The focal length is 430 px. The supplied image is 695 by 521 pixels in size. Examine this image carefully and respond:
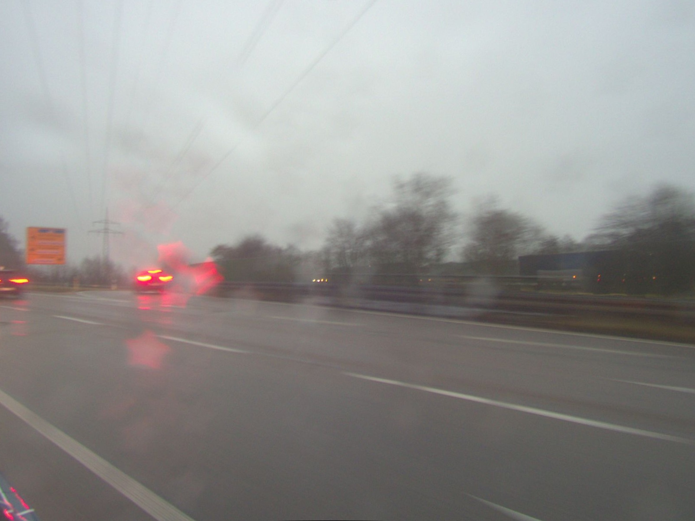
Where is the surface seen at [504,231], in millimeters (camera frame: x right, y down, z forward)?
(11933, -2131, 33397)

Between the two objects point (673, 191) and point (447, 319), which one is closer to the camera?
point (447, 319)

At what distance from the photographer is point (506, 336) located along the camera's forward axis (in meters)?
10.9

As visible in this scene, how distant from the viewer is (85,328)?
10362 mm

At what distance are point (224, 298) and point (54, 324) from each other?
10116 millimetres

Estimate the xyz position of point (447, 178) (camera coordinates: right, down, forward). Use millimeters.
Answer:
(7687, -6165, 33592)

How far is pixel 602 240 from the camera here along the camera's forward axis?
9875 millimetres

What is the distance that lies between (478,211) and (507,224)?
250cm

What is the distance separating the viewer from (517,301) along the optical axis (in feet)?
36.2

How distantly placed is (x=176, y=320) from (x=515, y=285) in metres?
9.16

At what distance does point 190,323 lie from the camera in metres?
11.2

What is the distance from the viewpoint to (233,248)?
41790 millimetres

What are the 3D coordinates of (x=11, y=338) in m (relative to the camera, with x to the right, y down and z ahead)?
(-7.08, 1.60, 8.92)

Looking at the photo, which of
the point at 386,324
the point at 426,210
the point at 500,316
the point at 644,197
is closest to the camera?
the point at 386,324

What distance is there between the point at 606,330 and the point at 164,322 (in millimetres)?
10520

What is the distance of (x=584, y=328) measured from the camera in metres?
9.48

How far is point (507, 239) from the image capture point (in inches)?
1302

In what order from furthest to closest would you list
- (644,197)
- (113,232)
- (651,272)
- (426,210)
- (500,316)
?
(644,197), (113,232), (426,210), (651,272), (500,316)

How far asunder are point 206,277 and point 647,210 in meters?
34.9

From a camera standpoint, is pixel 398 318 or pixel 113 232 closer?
pixel 398 318

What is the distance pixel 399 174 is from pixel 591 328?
2793 centimetres

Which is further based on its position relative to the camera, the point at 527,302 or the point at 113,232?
the point at 113,232

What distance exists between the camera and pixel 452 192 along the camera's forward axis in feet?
107
